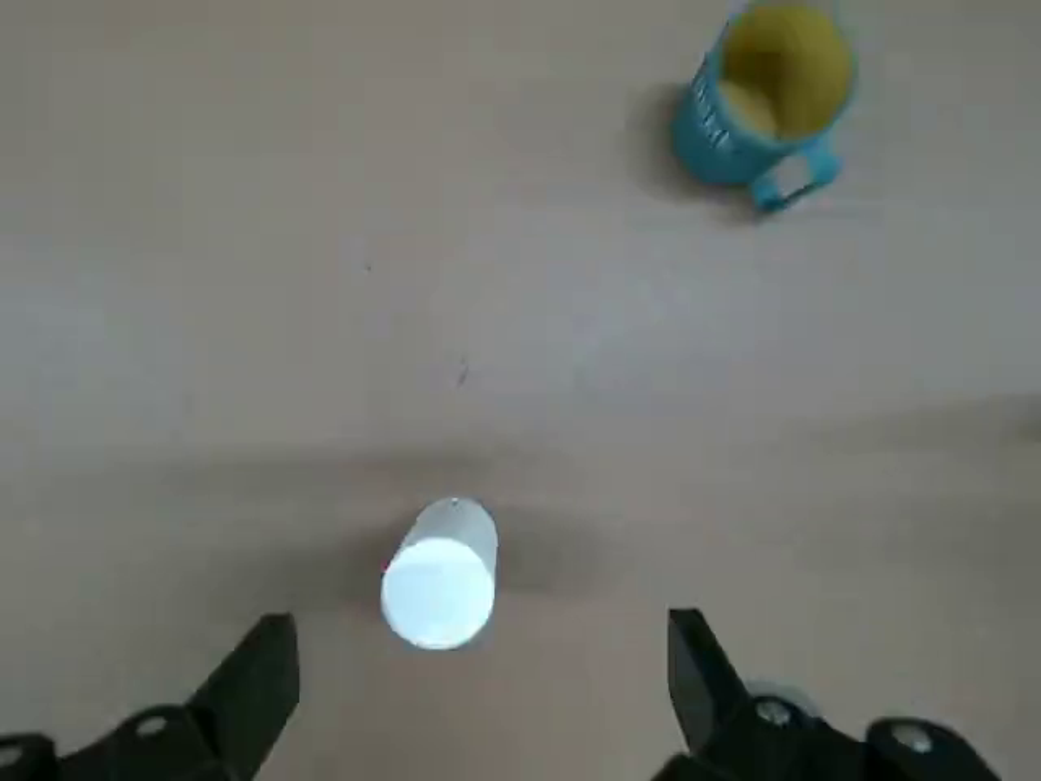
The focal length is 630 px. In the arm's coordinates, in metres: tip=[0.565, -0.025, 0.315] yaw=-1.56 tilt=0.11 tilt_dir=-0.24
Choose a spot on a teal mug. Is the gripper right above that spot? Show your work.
Teal mug: at (768, 91)
Spot straight below the gripper: (501, 465)
Error right in the image ≈ 0.181 m
Error up in the image ≈ 0.251 m
Image right, in the arm's axes = (cos(yaw), sin(yaw)) = (cos(-1.56), sin(-1.56)) = (0.011, -1.000)
Image up, in the arm's axes = (-sin(yaw), cos(yaw)) = (1.000, 0.011)
Move = error right * image right + error up * image up = 0.181 * (0.011, -1.000) + 0.251 * (1.000, 0.011) = (0.253, -0.178) m
Goal = tip + move = (0.565, -0.025) + (0.253, -0.178) = (0.818, -0.203) m
Distance to move = sqrt(0.253^2 + (-0.178)^2) = 0.309 m
Lined up (within 0.02 m)? 0.309 >= 0.02, so no
